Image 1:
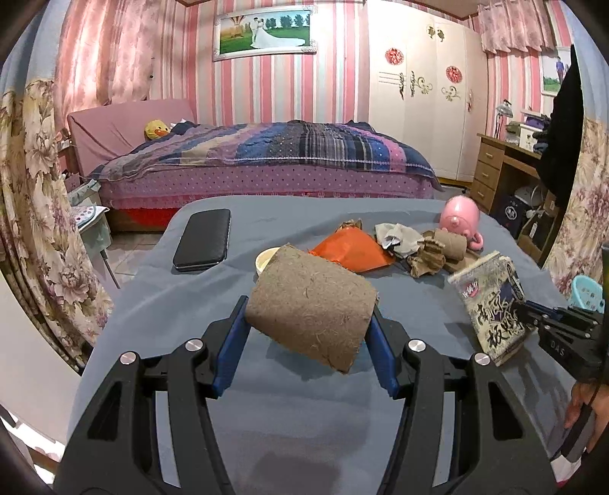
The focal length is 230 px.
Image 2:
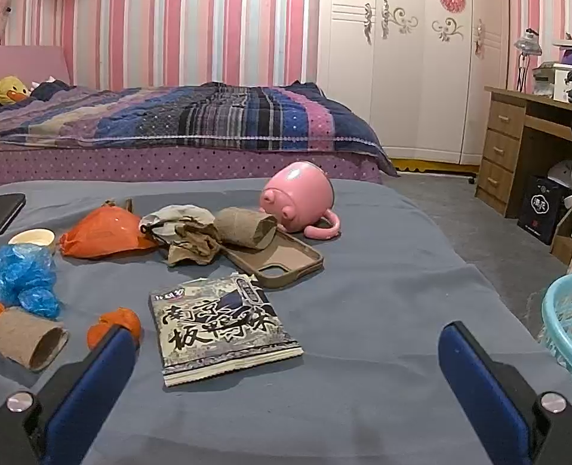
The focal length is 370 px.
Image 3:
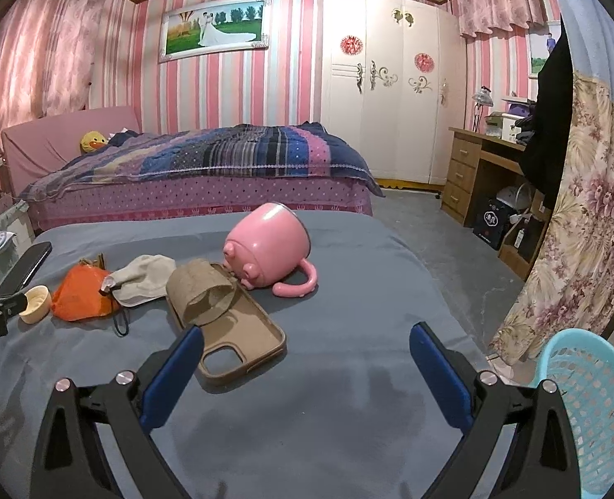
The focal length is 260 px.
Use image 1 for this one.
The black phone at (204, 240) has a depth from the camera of 33.6 cm.
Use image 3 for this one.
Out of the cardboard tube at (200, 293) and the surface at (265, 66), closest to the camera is the cardboard tube at (200, 293).
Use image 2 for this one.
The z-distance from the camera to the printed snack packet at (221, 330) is 25.2 cm.
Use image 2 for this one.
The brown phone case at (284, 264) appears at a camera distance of 36.9 cm.
